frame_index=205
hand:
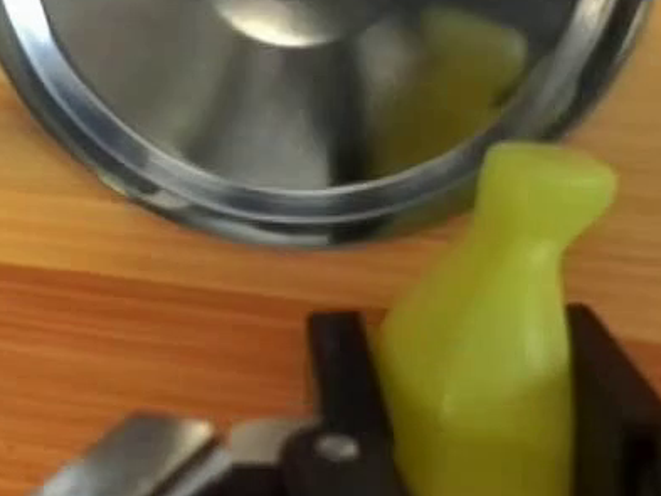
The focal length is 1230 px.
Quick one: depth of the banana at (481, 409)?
153 mm.
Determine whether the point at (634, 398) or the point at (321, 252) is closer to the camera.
The point at (634, 398).
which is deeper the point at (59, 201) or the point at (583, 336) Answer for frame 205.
The point at (59, 201).
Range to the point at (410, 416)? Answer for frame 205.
156 mm.
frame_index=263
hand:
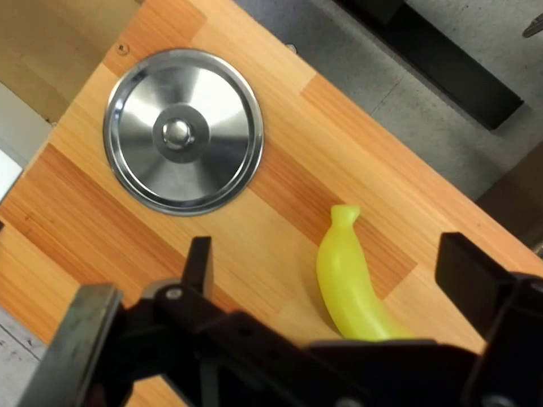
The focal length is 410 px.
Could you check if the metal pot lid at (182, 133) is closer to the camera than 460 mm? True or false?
True.
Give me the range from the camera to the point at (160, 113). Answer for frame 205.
186 mm.
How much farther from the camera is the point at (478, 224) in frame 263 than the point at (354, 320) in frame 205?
77 mm.
